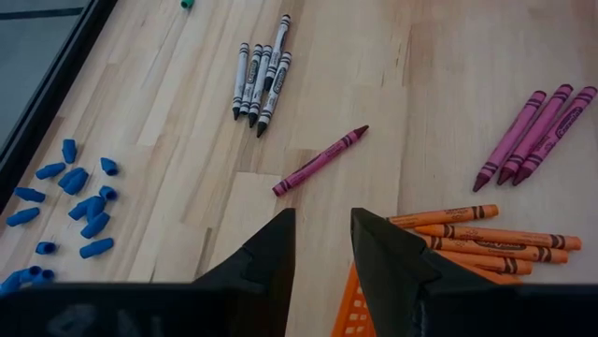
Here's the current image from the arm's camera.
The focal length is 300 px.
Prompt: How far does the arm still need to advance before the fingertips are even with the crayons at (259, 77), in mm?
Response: 203

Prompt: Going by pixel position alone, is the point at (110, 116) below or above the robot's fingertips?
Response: above

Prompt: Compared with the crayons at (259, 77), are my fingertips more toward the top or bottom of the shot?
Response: bottom

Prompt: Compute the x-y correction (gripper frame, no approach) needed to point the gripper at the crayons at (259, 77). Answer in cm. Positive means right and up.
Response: (-5.0, 4.1)

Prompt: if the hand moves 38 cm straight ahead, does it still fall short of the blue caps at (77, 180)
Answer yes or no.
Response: no

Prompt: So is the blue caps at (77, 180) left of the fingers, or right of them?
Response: left

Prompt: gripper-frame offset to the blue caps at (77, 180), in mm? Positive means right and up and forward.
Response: (-227, -52, 173)

